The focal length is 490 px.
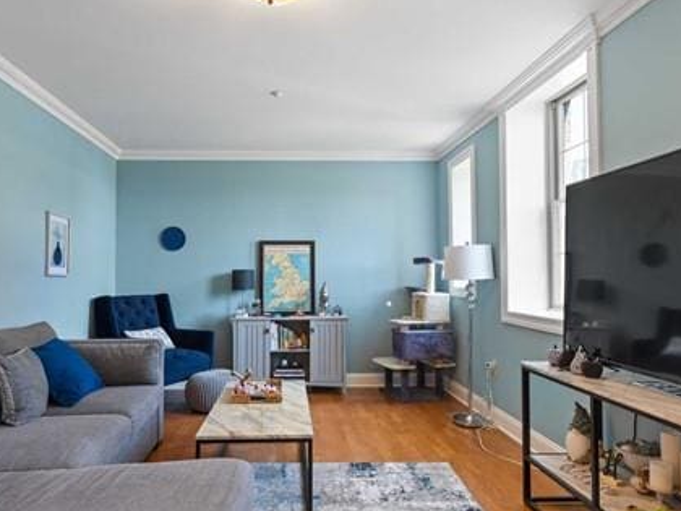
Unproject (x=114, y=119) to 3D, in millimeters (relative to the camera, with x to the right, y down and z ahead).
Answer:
(-1927, -1156, 4070)

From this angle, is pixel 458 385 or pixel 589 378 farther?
pixel 458 385

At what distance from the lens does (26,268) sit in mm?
3220

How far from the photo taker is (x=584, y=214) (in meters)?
2.49

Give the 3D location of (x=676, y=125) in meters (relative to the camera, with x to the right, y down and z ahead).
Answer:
(1.42, -0.55, 2.25)

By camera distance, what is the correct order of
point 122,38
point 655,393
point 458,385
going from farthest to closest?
1. point 458,385
2. point 122,38
3. point 655,393

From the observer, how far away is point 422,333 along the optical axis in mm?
4793

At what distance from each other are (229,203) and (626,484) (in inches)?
164

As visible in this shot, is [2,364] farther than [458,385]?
No

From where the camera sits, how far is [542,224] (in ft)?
12.4

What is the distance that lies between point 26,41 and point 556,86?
10.7 feet

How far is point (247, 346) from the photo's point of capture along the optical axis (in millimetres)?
4899

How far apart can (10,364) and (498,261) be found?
131 inches

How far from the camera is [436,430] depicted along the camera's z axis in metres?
3.80

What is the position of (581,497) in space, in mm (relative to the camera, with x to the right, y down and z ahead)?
(1000, 1014, 2150)

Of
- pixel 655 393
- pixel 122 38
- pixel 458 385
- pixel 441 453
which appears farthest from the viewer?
pixel 458 385

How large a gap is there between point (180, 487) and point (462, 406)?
3.34m

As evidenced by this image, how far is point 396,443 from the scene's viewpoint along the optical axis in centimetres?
349

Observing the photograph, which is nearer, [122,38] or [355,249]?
[122,38]

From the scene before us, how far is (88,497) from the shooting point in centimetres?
155

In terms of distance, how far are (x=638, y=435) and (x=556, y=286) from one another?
140cm

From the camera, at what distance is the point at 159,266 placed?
16.8ft

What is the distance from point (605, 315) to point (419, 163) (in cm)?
346
